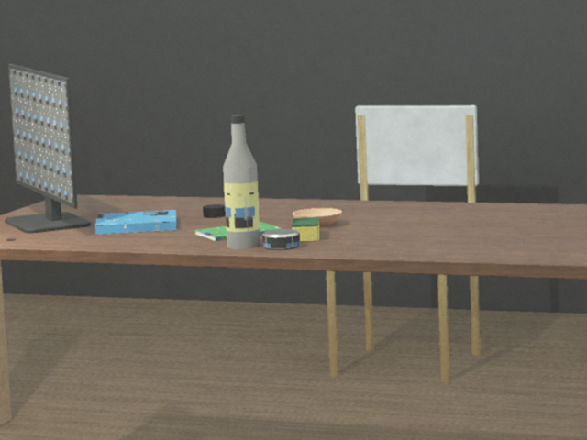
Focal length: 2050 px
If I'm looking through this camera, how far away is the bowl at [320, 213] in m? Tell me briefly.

Looks like 4.96 m.

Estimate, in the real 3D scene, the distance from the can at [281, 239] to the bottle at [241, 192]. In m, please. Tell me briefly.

The distance is about 0.14 m.

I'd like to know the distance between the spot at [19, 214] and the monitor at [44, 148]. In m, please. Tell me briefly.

Somewhere around 0.29 m.

